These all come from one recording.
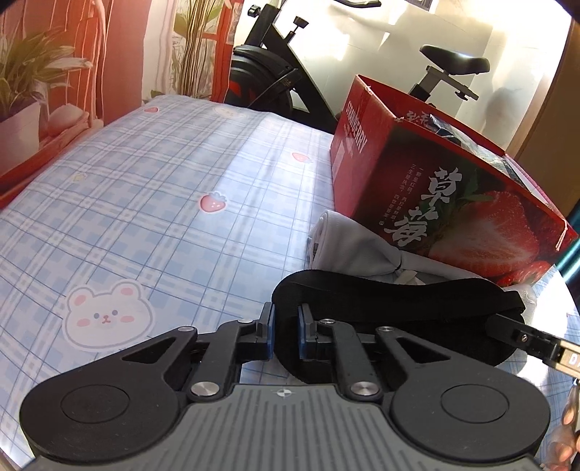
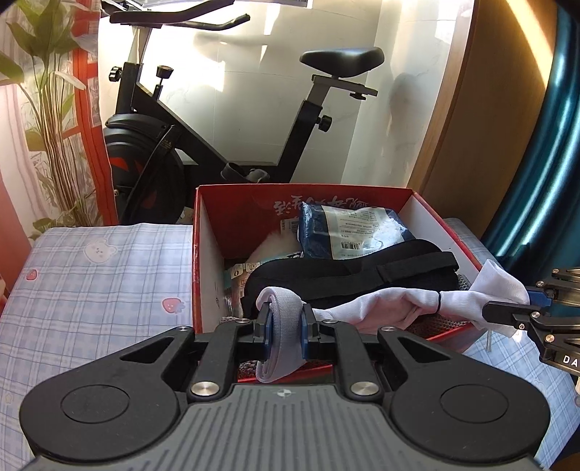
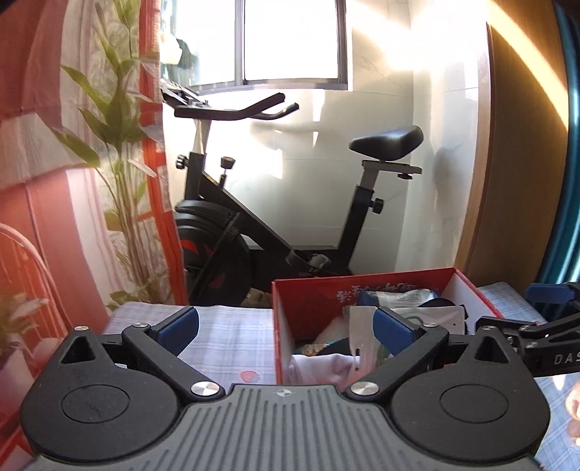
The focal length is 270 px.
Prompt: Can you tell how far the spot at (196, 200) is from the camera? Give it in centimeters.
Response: It's about 93.2 centimeters away.

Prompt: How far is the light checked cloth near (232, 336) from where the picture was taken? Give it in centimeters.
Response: I'd estimate 44.8 centimeters.

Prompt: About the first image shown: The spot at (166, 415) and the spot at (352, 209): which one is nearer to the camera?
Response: The spot at (166, 415) is closer.

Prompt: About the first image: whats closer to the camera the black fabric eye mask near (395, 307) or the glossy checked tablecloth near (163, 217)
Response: The black fabric eye mask is nearer the lens.

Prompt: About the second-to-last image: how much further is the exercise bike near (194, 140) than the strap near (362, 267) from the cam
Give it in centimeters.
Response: By about 52.6 centimeters.

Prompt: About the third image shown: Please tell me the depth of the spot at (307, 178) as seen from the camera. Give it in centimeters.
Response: Looks like 113.0 centimeters.

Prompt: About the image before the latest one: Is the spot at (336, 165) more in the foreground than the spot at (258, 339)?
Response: No.

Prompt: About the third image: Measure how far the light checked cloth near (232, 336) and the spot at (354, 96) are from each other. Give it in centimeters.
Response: Straight line: 99.1 centimeters.

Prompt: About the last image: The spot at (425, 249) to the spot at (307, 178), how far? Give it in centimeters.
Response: Roughly 56.7 centimeters in a straight line.

